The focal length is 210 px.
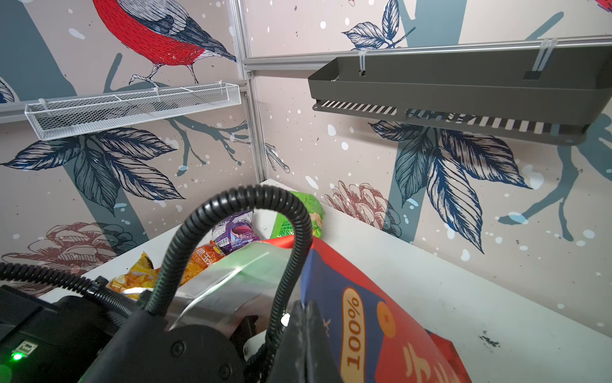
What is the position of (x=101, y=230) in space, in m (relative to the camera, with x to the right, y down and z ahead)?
(-0.578, 0.112, 0.607)

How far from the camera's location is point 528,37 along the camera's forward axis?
0.332 m

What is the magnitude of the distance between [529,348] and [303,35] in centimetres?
78.9

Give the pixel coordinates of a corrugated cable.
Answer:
[232,205]

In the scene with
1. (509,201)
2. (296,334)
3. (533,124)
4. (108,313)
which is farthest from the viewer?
(509,201)

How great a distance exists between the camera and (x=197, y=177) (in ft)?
2.516

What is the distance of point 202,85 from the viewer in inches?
25.95

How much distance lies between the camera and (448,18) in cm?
38.8

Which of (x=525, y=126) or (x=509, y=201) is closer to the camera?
(x=525, y=126)

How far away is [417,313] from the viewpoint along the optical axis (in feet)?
1.388

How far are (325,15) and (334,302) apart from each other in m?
0.621

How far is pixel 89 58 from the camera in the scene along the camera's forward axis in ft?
1.633

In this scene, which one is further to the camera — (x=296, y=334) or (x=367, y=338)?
(x=367, y=338)

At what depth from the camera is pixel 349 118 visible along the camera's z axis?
1.953 feet

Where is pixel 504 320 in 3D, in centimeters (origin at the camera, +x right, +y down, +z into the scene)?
(37.6, 23.4, 40.3)

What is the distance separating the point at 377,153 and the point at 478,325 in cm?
39.2

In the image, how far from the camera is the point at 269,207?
0.283 feet

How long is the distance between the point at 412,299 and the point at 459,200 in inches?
9.05
